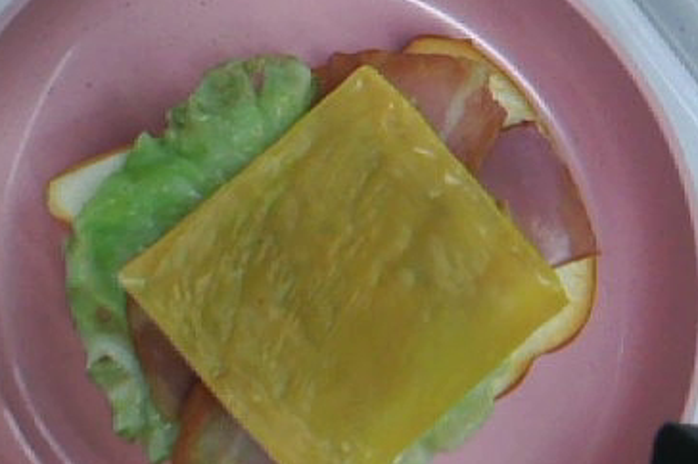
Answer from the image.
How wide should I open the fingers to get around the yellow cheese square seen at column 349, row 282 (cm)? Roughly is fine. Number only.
8

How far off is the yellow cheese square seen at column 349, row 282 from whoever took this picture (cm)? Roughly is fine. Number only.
23

